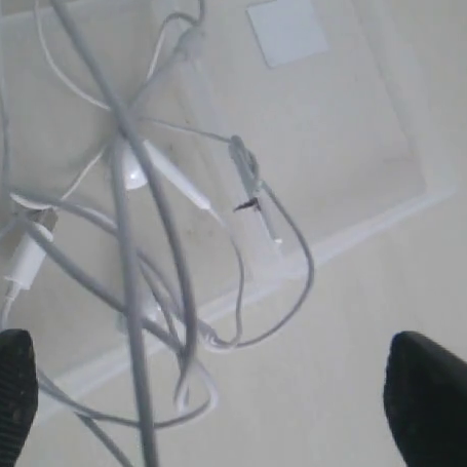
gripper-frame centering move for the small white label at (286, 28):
31 mm right / 77 mm up.
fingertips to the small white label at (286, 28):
146 mm.
